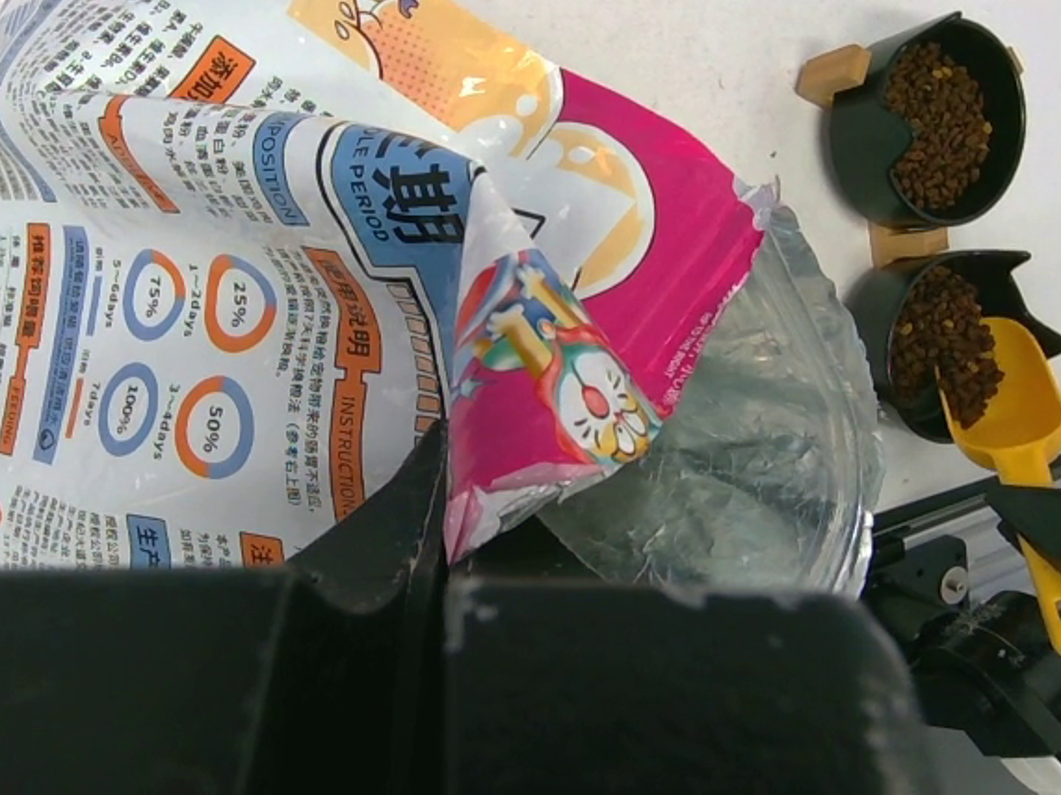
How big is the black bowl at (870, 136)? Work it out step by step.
Physical span ≈ 12.4 cm
Edges: (918, 26), (936, 226)
Span in the image = sqrt((936 - 918)^2 + (226 - 26)^2) = 201 px
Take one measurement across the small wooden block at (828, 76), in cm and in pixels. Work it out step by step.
Physical span ≈ 4.7 cm
Edges: (801, 96), (866, 50)
Span in the image = sqrt((866 - 801)^2 + (96 - 50)^2) = 80 px
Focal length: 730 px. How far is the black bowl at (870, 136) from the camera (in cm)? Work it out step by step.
Depth = focal length * physical span / span in the image = 730 * 12.4 / 201 = 45.0 cm
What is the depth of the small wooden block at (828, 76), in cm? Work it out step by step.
Depth = focal length * physical span / span in the image = 730 * 4.7 / 80 = 42.9 cm
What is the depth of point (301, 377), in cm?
15.3
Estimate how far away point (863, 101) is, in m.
0.45
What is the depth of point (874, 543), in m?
0.54
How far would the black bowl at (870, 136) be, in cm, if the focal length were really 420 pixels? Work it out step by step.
Depth = focal length * physical span / span in the image = 420 * 12.4 / 201 = 25.9 cm
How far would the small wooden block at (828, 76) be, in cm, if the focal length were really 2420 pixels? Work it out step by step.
Depth = focal length * physical span / span in the image = 2420 * 4.7 / 80 = 142.2 cm
